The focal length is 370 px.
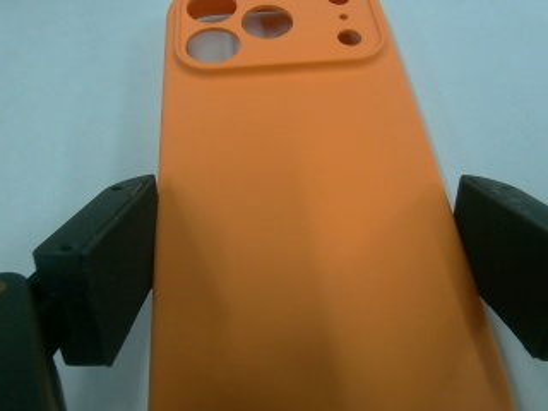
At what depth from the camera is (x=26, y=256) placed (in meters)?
0.104

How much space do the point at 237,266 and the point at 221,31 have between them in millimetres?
72

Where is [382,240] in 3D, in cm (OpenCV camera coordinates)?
(2.5, 0.8, 8.4)

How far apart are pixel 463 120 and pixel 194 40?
3.49 inches

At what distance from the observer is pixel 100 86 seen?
131 mm

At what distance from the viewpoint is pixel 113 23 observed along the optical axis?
0.146 meters

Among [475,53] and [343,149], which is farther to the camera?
[475,53]

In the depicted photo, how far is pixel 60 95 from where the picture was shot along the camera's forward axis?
130mm

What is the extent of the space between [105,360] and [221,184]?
0.044 meters

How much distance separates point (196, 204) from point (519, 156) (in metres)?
0.099

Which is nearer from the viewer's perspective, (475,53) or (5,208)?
(5,208)

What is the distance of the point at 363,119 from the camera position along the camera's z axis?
3.84 inches

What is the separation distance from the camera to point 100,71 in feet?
0.442

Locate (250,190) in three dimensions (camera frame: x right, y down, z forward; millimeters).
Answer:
(-5, -3, 90)

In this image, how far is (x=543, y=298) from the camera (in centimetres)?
6.5

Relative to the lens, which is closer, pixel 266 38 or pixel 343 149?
pixel 343 149

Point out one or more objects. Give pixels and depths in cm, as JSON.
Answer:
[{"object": "case", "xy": [295, 213], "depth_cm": 8.7}]

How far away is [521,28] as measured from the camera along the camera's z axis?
138 mm
